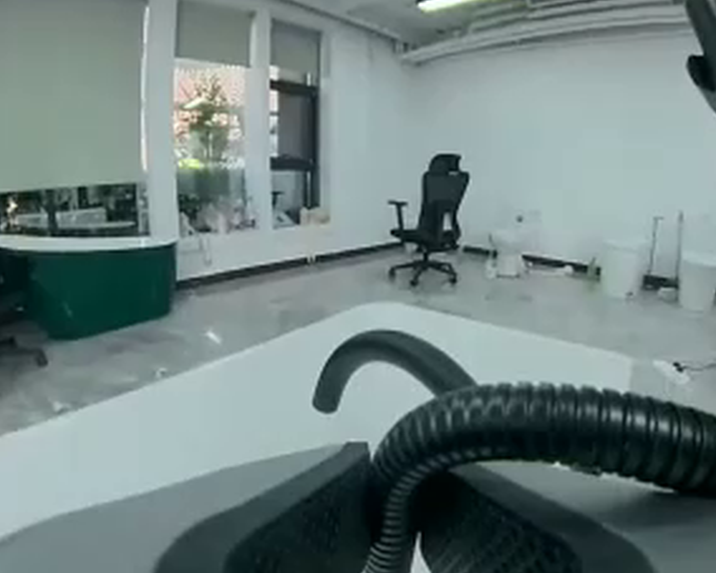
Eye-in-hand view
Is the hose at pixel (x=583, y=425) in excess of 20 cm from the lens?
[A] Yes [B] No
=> B
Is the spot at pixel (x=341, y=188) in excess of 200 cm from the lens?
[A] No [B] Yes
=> B
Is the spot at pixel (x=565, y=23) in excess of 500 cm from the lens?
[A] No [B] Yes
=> A
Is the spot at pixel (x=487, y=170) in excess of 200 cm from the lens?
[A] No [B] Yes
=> B
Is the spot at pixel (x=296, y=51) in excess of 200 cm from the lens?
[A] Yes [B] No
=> A
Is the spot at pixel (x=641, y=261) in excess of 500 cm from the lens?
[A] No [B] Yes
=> A
